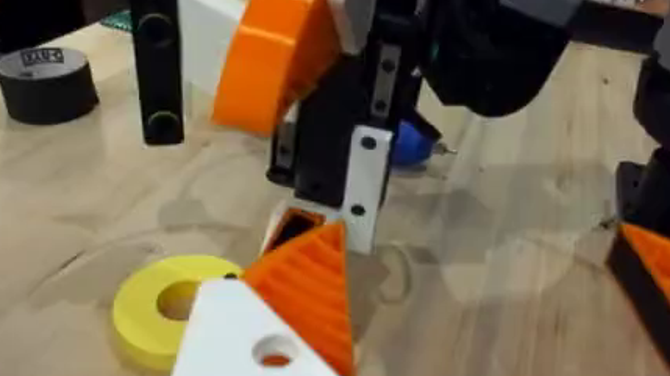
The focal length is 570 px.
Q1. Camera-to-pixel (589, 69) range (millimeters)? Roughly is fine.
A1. 814 millimetres

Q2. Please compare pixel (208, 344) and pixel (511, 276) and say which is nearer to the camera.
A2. pixel (208, 344)

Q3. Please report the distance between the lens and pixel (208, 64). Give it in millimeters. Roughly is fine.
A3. 328 millimetres

